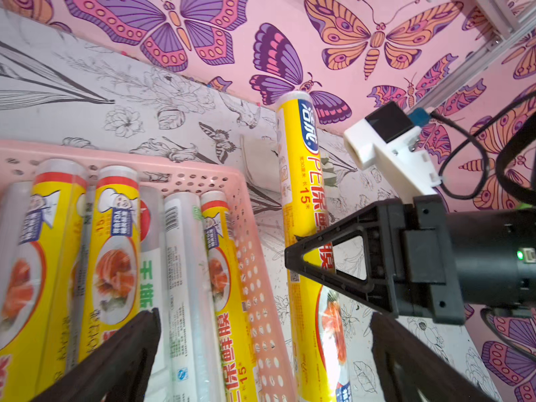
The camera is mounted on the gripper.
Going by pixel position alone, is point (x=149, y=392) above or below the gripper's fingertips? In the picture, point (x=149, y=392) is below the gripper's fingertips.
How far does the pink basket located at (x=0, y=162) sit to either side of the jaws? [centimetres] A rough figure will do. Approximately 24 centimetres left.
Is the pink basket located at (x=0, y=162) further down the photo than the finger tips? No.
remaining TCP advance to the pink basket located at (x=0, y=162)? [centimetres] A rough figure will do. Around 13 centimetres forward.
